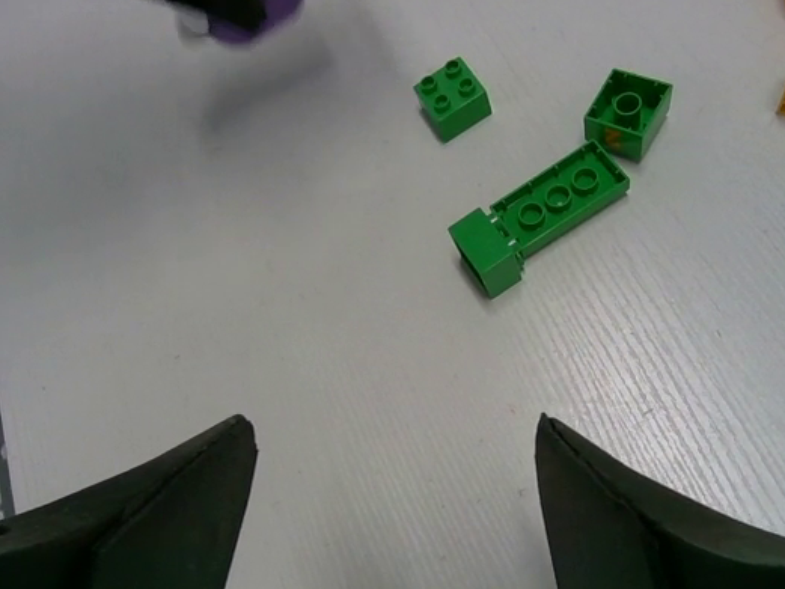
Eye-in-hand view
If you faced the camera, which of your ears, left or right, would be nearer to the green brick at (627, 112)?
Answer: left
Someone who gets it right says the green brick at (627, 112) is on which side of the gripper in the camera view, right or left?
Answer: right
